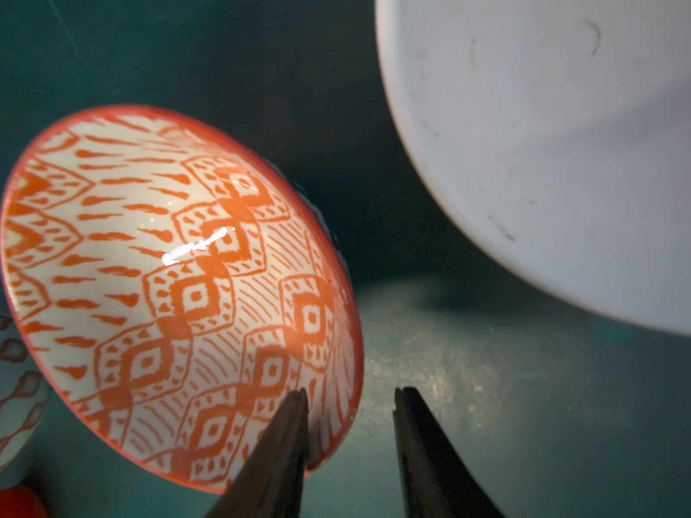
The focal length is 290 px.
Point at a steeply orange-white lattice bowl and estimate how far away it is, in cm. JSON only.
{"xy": [177, 279], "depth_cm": 12.4}
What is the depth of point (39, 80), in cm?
16.9
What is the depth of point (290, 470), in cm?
7.3
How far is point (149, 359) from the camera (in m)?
0.12
